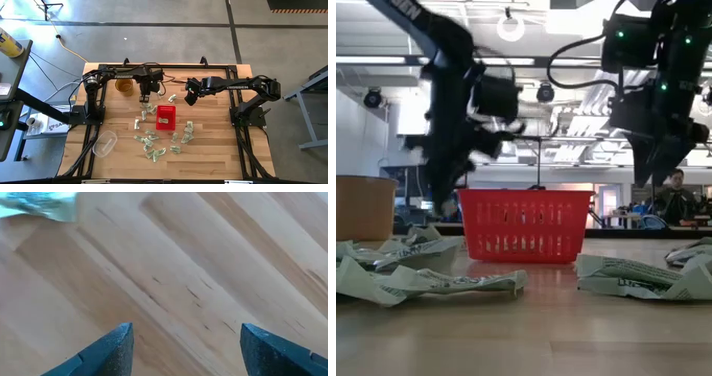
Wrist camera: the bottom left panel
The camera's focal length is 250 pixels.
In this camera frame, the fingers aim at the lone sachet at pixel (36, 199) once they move up.
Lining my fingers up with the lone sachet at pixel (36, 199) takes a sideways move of 0.109 m left.
